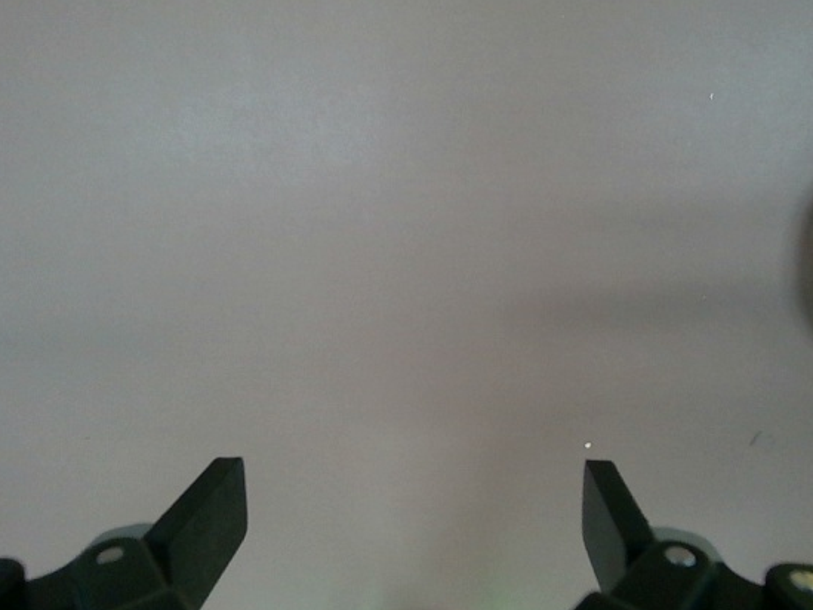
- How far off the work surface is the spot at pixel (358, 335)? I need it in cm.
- Its height is 0.0 cm.
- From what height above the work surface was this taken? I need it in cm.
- It's 60.2 cm up.
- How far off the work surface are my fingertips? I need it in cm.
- The tips are 45.3 cm up.
